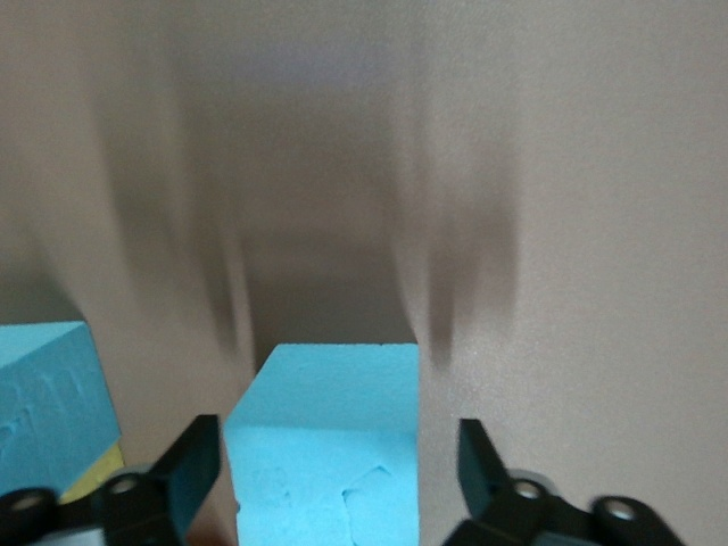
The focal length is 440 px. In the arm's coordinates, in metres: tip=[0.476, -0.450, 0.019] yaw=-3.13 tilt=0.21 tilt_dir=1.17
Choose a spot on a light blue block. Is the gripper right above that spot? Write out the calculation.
Light blue block: pixel (59, 425)
Spot straight below the gripper: (339, 444)
Offset right in the picture ≈ -0.112 m
Offset up in the picture ≈ 0.003 m
Picture right, in the arm's axes = (cos(yaw), sin(yaw)) = (cos(-3.13), sin(-3.13)) = (-1.000, -0.012)
Picture up, in the arm's axes = (-sin(yaw), cos(yaw)) = (0.012, -1.000)
Move = offset right × picture right + offset up × picture up = -0.112 × (-1.000, -0.012) + 0.003 × (0.012, -1.000) = (0.112, -0.002) m
New position = tip + move = (0.476, -0.450) + (0.112, -0.002) = (0.588, -0.452) m
Distance to move = √(0.112² + (-0.002)²) = 0.112 m
Lined up (within 0.02 m)? 0.112 ≥ 0.02, so no
